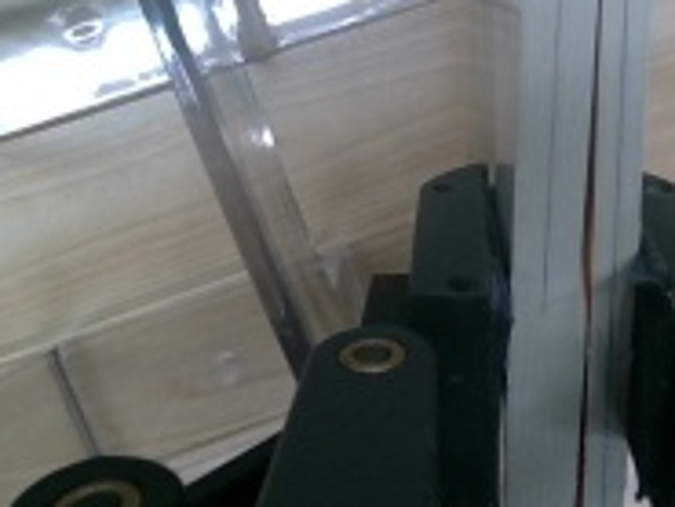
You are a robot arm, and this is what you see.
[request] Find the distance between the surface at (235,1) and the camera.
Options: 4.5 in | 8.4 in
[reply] 8.4 in
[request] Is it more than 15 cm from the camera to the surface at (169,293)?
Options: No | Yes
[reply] Yes
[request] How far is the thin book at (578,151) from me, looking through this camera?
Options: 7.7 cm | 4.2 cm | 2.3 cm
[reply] 7.7 cm
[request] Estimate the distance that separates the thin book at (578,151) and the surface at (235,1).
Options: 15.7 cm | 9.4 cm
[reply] 15.7 cm
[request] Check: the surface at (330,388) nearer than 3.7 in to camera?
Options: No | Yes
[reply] Yes
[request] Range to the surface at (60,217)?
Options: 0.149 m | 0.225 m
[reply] 0.225 m
